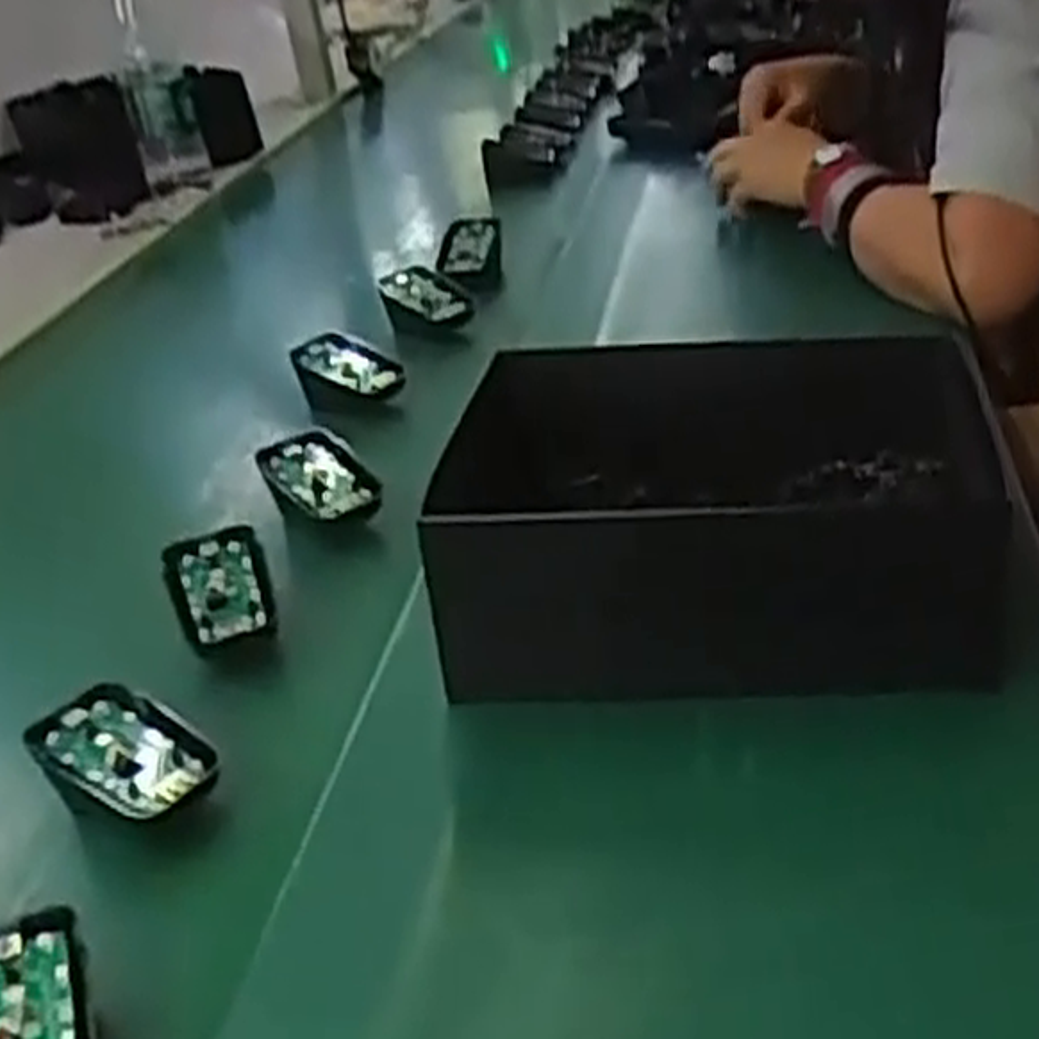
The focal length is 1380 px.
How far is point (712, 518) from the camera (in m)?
0.592
